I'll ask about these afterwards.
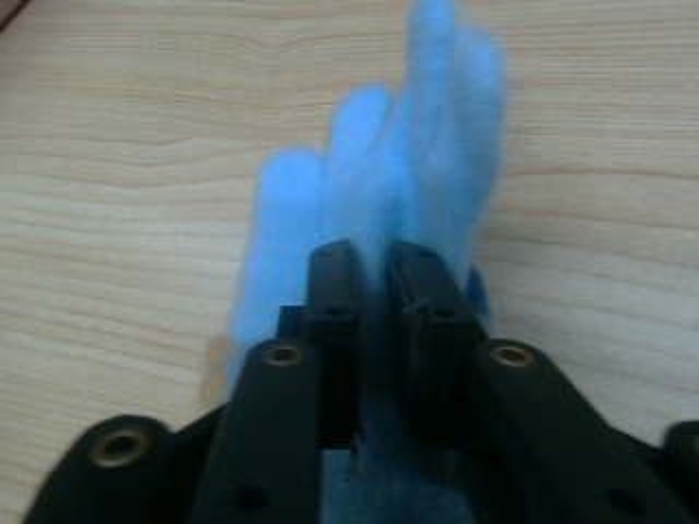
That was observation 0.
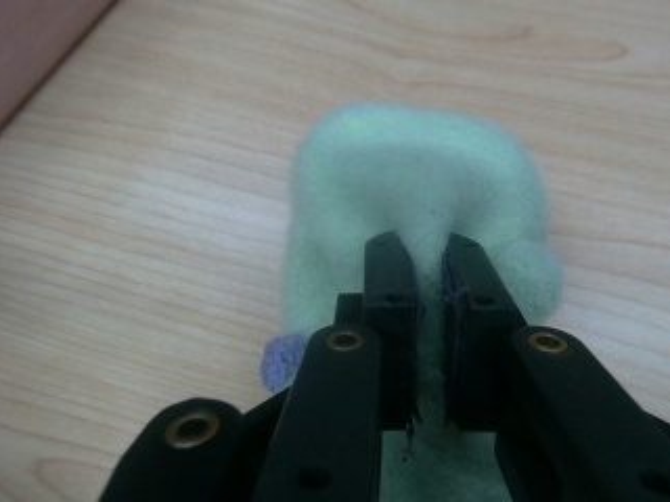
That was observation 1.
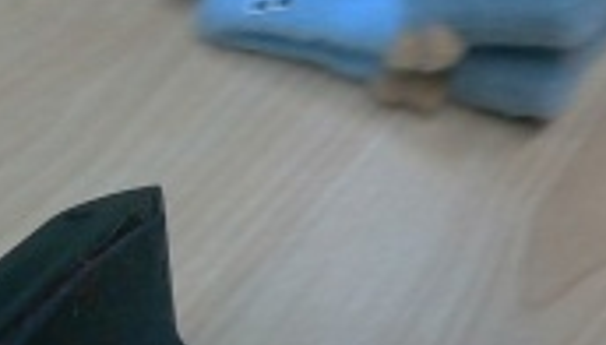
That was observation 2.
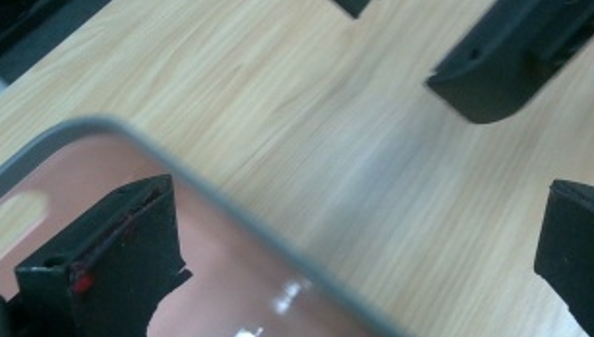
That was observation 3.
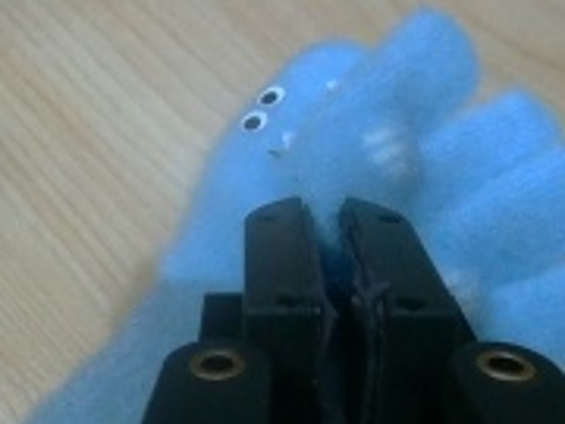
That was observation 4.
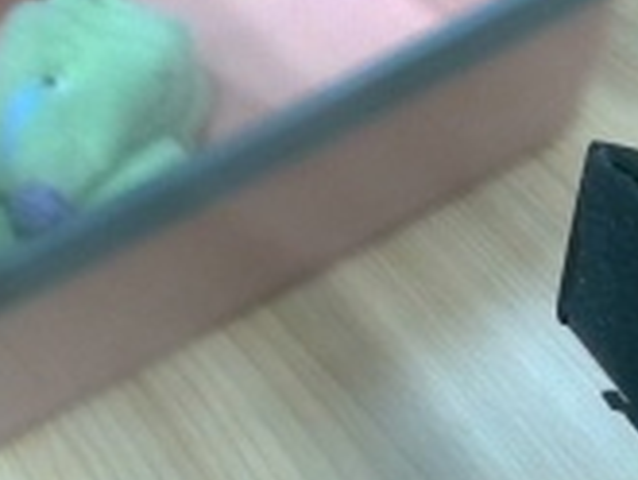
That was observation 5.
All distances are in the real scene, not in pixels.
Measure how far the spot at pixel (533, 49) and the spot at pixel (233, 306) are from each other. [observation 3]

~20.8cm

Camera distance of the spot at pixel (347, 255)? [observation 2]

~16.5cm

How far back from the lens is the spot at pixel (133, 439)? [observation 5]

~24.3cm

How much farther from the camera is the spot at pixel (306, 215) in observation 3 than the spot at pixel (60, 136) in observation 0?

9.2cm

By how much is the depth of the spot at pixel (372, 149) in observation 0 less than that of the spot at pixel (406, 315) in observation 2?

4.5cm

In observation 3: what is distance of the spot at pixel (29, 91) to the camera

~39.4cm

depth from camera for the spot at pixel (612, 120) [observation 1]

~17.7cm

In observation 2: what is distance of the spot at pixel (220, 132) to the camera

~19.6cm

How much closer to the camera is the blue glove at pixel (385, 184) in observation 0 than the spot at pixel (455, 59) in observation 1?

10.1cm

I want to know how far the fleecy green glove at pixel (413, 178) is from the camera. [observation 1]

~9.0cm

